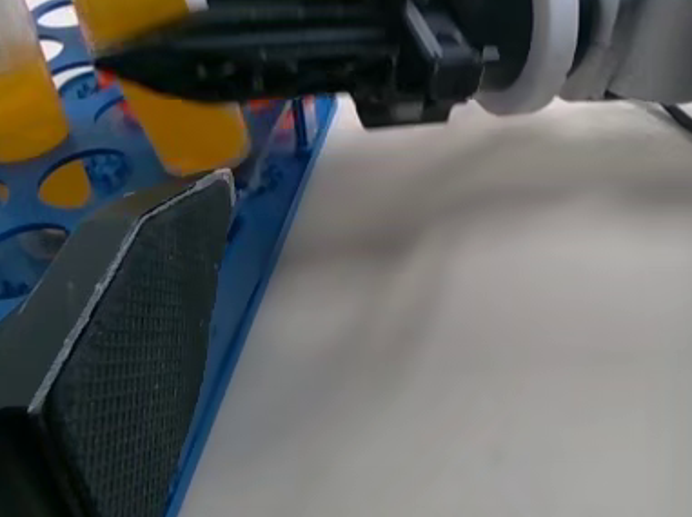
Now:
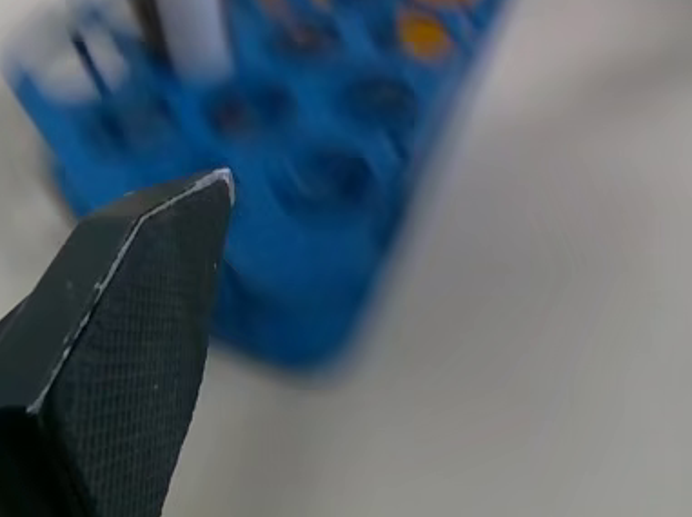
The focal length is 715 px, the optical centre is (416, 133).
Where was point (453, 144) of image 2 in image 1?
[267, 337]
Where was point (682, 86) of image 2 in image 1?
[525, 203]
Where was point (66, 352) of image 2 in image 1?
on the gripper
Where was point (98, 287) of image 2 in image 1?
on the gripper
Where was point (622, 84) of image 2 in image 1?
[458, 216]
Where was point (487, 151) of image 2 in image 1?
[310, 336]
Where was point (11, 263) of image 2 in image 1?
out of view
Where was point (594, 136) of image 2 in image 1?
[435, 287]
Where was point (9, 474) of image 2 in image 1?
on the gripper
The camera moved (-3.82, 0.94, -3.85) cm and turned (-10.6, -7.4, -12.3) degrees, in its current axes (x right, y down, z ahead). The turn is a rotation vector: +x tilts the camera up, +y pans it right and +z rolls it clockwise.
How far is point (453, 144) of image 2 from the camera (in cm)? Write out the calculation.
Match in image 1: (267, 337)
Lens distortion: small
With the camera's turn undone = (267, 337) rotated by (10.6, 7.4, 12.3) degrees = (340, 173)
Shift in x = 340 - 453 = -113 px
Pixels from centre = 340 - 416 = -76 px
Depth = (focal length * move right - pixels from centre * move ahead) / shift = (715 * (-3.82) - (-76) * (-3.85)) / (-113) = (-2731.3 - 292.6) / (-113) = -3023.9 / (-113) = 26.8 cm
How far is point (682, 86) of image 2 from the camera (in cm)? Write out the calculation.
Match in image 1: (525, 203)
Lens distortion: small
With the camera's turn undone = (525, 203) rotated by (10.6, 7.4, 12.3) degrees = (617, 104)
Shift in x = 617 - 682 = -65 px
Pixels from centre = 617 - 416 = 201 px
Depth = (focal length * move right - pixels from centre * move ahead) / shift = (715 * (-3.82) - 201 * (-3.85)) / (-65) = (-2731.3 - (-773.85)) / (-65) = -1957.45 / (-65) = 30.1 cm
